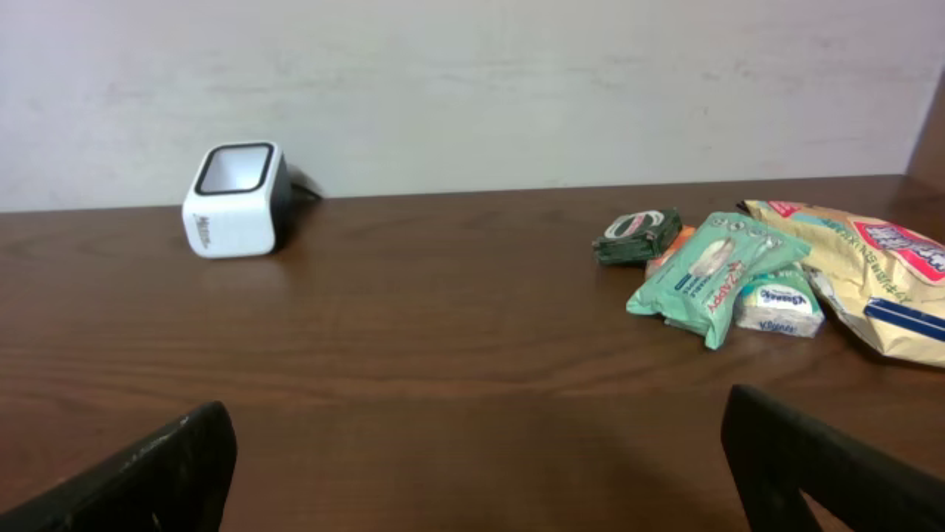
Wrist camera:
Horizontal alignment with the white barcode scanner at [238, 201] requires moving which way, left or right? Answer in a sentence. Measured against the claw, the white barcode scanner at [238, 201] lies left.
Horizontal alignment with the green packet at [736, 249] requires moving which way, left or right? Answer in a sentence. Measured against the claw, the green packet at [736, 249] lies right.
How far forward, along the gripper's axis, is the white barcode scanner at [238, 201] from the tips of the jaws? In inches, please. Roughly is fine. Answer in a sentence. The gripper's remaining advance to be level with the white barcode scanner at [238, 201] is 15 inches.
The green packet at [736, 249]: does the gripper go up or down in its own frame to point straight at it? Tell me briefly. The gripper should go down.
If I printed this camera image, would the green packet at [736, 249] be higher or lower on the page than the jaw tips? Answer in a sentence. The green packet at [736, 249] is higher in the camera image.
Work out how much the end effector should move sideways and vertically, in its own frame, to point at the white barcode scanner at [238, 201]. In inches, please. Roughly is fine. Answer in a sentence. The gripper should go 9 inches to the left and 3 inches down.
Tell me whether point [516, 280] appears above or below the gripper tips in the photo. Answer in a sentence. In the photo, point [516, 280] is above the gripper tips.
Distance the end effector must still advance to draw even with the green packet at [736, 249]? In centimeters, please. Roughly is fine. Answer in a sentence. Counting only the direction the gripper points, the green packet at [736, 249] is ahead of the jaw tips by 27 centimeters.
